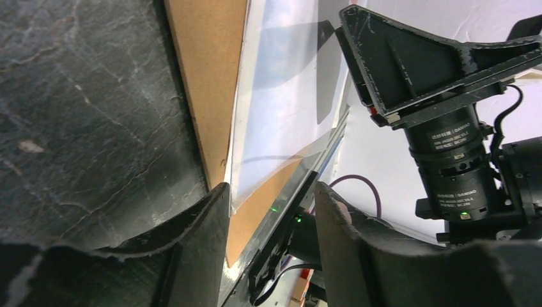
Looking at point 268,29 and point 197,105, what sits nearer the lens is point 197,105.
Point 523,48 is at a depth of 7 inches.
The camera sees point 229,30 at a depth of 5 inches.
